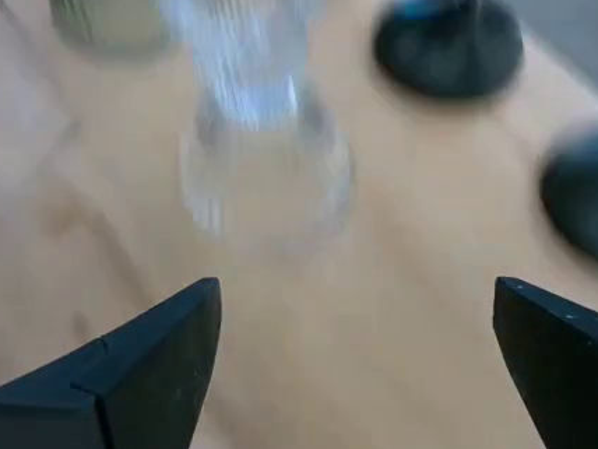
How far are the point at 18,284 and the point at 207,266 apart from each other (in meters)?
0.127

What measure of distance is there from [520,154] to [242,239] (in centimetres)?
12.0

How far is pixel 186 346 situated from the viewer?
8.6 cm

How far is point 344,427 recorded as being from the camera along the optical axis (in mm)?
147

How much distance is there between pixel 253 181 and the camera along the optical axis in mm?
179

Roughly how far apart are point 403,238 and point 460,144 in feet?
0.167

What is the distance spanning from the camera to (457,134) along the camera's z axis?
0.626 ft

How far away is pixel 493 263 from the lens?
0.552 ft

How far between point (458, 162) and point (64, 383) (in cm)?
16.4

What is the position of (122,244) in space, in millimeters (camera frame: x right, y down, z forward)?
(-124, 14, 329)

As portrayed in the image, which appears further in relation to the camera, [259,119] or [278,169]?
[278,169]

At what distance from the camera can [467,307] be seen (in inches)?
6.33

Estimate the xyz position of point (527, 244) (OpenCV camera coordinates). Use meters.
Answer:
(0.088, 0.008, 0.171)

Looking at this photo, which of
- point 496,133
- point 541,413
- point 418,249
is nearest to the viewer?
point 541,413

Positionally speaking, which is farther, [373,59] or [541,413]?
[373,59]

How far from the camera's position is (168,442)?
0.079 meters

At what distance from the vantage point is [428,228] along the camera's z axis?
0.568 ft
